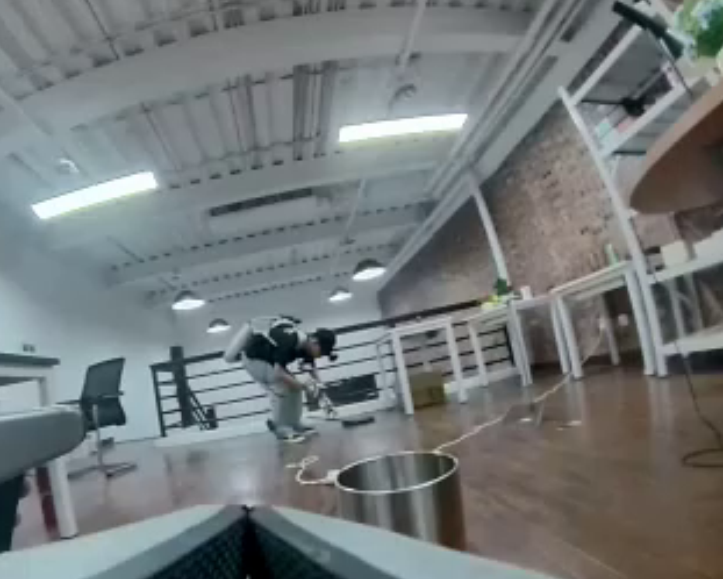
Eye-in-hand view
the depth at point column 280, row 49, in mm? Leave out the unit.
2234
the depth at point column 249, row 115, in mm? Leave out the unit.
3170
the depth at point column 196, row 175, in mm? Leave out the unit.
3728
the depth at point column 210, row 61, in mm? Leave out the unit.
2115
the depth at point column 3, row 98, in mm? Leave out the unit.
1500
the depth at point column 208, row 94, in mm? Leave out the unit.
2709
